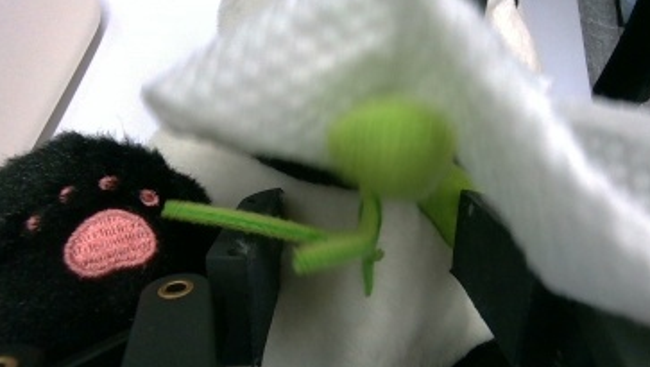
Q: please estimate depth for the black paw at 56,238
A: 0.071 m
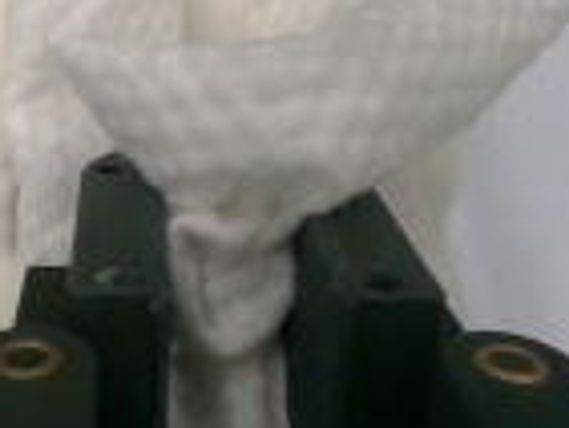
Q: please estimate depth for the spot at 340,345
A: 0.078 m
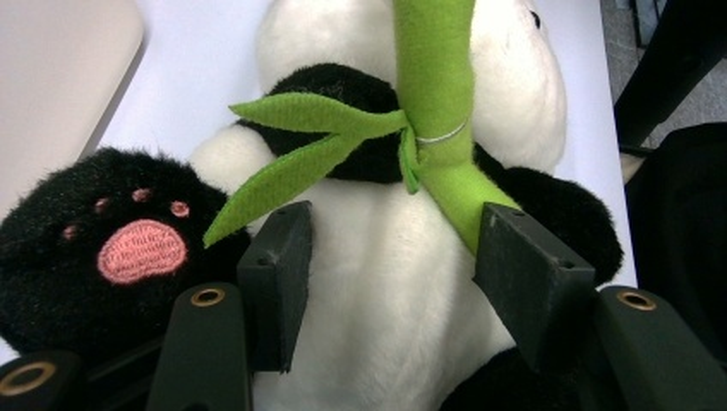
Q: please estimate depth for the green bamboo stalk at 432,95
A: 0.108 m
